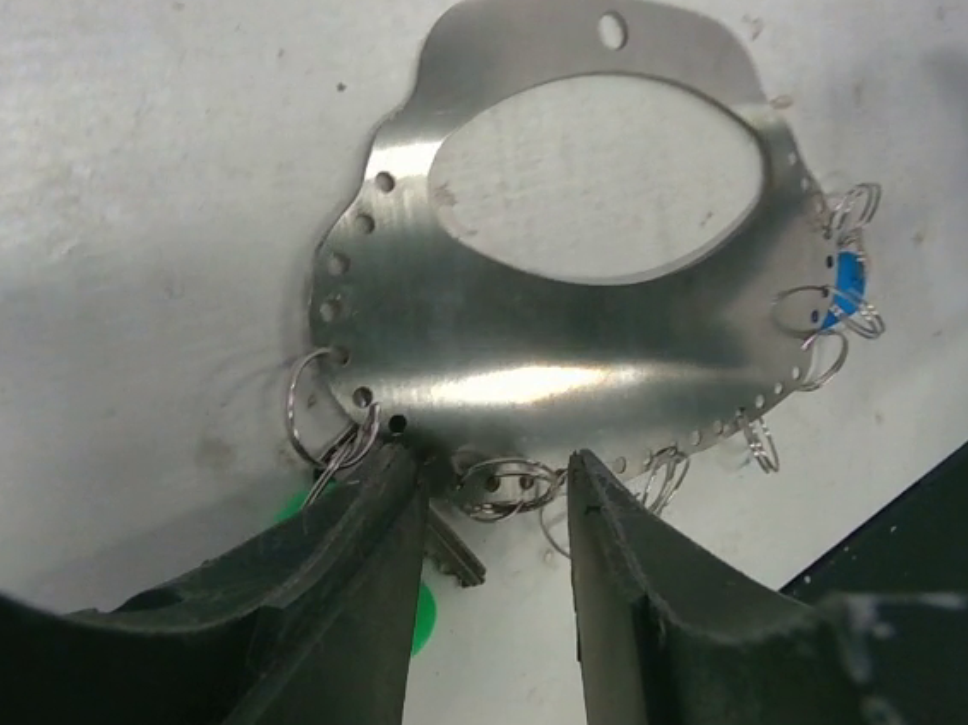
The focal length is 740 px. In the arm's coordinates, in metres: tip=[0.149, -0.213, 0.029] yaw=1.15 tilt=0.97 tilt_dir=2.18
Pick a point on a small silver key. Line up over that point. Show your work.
Small silver key: at (447, 548)
Where the gripper would land: (440, 445)
Offset right in the picture ~ 0.002 m
Offset up in the picture ~ -0.024 m
Picture right, in the arm's axes = (cos(yaw), sin(yaw)) = (cos(1.15), sin(1.15)) = (0.408, 0.913)
Picture up, in the arm's axes = (-sin(yaw), cos(yaw)) = (-0.913, 0.408)
Move = offset right * picture right + offset up * picture up = 0.002 * (0.408, 0.913) + (-0.024) * (-0.913, 0.408) = (0.023, -0.008) m
New position = tip + move = (0.149, -0.213) + (0.023, -0.008) = (0.172, -0.221) m
Distance to move = sqrt(0.023**2 + (-0.008)**2) = 0.024 m
Lined up before the move (within 0.02 m)? 0.024 >= 0.02, so no
